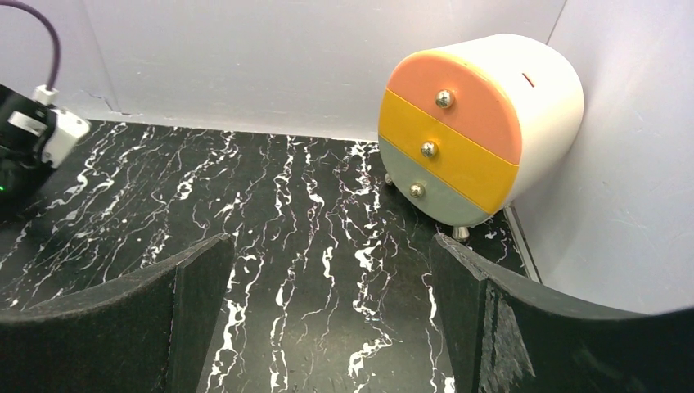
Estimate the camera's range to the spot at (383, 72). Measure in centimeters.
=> 64.3 centimeters
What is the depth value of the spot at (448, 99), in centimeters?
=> 42.1 centimeters
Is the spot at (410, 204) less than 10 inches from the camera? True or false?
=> false
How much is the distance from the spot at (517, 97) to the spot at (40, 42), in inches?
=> 31.5 inches
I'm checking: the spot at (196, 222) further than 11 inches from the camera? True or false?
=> true
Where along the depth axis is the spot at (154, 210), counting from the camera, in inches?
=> 21.4 inches
